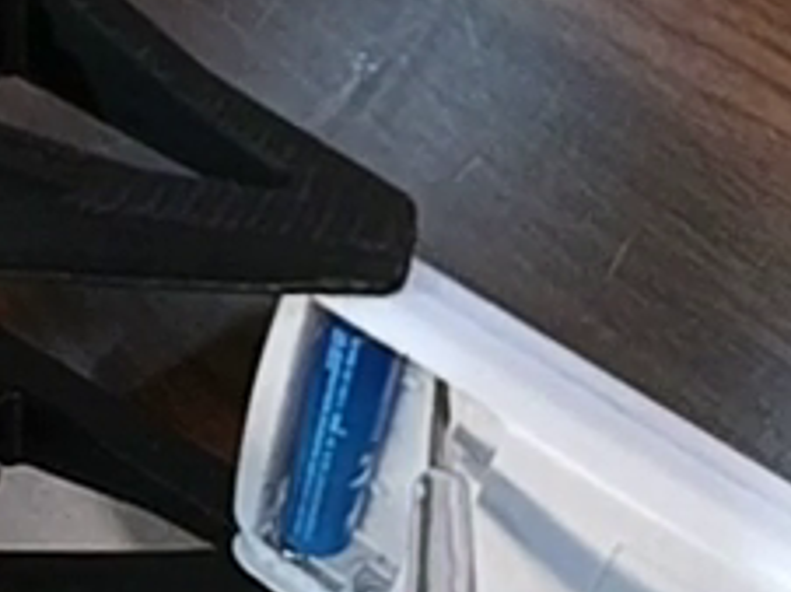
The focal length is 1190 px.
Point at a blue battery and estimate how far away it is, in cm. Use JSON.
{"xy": [348, 394], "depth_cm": 14.0}
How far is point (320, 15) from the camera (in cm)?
23.7
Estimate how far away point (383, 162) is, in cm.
22.5
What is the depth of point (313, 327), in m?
0.14
